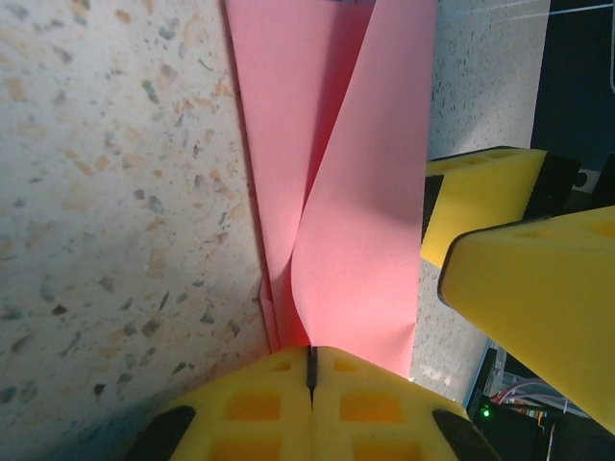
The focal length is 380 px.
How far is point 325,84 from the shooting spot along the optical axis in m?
0.09

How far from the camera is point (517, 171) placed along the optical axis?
129 mm

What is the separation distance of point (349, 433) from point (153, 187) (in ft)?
0.16

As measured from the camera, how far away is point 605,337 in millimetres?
62

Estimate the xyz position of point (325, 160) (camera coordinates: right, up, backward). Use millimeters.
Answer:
(4, 17, -93)

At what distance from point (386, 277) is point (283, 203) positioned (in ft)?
0.16

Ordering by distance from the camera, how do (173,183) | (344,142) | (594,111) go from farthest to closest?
(594,111) → (344,142) → (173,183)

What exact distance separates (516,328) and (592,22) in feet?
1.89

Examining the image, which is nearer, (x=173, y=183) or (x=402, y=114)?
(x=173, y=183)

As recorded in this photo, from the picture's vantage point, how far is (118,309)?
0.06 meters

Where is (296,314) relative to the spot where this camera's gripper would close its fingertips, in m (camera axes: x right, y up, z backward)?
(-0.004, 0.013, -0.003)

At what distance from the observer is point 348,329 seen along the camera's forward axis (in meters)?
0.11

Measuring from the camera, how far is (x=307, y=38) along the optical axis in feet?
0.27

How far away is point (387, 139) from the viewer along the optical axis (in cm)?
10.8

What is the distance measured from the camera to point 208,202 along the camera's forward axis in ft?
0.23

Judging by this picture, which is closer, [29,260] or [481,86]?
[29,260]

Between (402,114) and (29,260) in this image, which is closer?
(29,260)

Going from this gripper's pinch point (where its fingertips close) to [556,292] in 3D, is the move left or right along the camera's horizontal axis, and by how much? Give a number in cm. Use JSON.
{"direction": "right", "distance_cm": 4.3}

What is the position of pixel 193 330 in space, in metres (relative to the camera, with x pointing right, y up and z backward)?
(-0.022, -0.020, -0.073)

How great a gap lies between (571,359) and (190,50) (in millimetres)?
85

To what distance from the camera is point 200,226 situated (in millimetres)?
70

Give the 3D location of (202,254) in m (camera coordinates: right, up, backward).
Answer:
(-0.020, -0.005, -0.072)

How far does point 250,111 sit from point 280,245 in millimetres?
30

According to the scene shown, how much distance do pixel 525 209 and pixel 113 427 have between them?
13.9cm

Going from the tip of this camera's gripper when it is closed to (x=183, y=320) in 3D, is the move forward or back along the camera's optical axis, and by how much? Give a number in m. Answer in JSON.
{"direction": "back", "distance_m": 0.023}

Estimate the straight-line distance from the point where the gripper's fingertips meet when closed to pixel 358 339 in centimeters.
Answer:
2.8

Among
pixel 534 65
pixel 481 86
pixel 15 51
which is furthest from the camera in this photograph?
pixel 534 65
